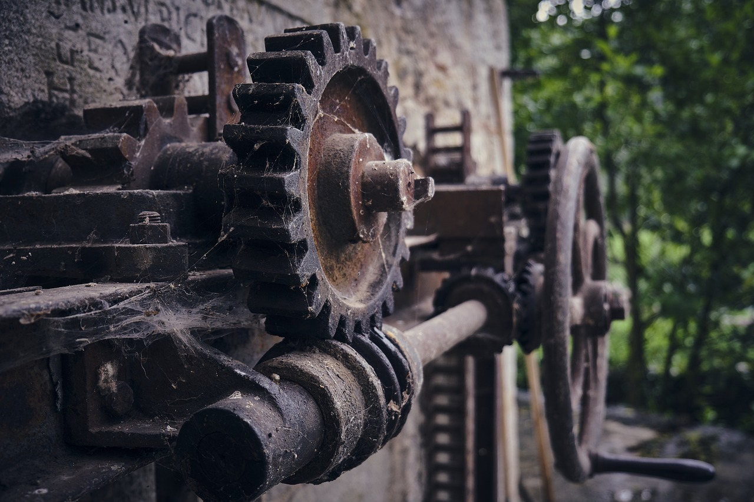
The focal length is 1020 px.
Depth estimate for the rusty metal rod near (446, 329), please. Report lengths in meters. Roughly 1.521 m
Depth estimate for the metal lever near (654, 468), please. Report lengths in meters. Roughly 1.746 m
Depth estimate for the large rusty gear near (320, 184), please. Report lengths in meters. Roughly 1.283 m
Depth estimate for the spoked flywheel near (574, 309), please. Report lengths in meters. Roughly 1.714 m
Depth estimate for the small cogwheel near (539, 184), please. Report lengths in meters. Roughly 1.875 m
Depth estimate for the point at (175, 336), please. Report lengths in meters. Roughly 1.214 m
